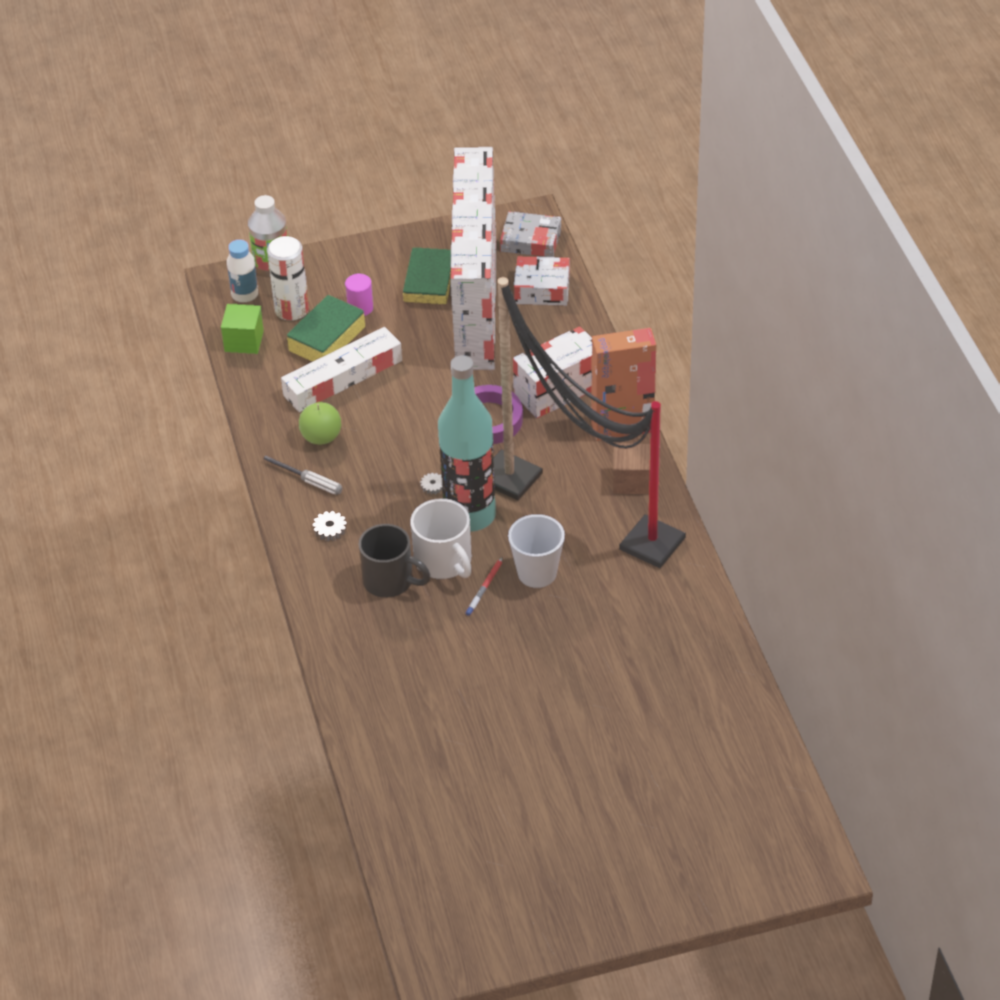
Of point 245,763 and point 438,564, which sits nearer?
point 438,564

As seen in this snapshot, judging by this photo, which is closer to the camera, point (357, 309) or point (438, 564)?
point (438, 564)

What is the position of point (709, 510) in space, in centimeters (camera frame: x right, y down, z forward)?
(38.5, 1.9, 466.9)

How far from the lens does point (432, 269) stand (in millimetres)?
4018

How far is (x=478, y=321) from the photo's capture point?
382.0cm

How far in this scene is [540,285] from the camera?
13.013ft

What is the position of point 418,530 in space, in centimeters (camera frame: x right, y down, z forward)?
(-11.6, 4.3, 362.1)

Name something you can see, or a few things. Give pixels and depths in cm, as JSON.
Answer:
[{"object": "gear", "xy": [429, 486], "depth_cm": 371.8}, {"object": "block", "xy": [631, 469], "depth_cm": 366.9}]

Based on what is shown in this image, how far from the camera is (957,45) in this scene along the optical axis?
5.824 m

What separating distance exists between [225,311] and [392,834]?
3.262 feet

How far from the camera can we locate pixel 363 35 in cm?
591.1

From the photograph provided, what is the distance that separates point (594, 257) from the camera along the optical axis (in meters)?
5.361

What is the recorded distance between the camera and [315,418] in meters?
3.754

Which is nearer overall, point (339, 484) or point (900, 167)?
point (339, 484)

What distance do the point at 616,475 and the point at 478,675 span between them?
39.2cm

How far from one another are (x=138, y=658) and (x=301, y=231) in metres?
1.201

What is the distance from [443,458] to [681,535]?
36.0 centimetres

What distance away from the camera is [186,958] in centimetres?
420.2
